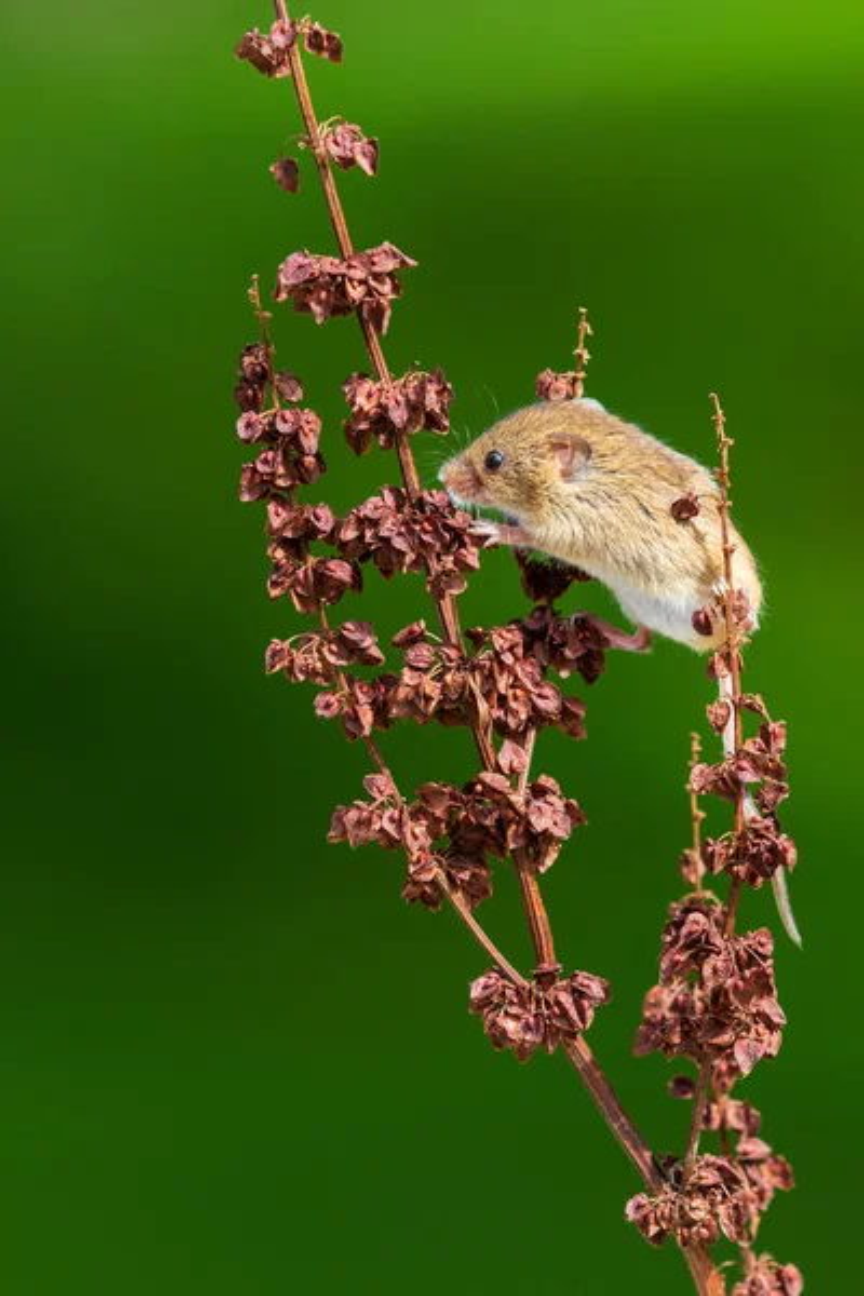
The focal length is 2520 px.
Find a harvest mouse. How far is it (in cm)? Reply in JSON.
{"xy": [614, 523], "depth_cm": 41.8}
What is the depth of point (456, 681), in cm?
31.4
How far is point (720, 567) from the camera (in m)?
0.41
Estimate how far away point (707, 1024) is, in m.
0.31
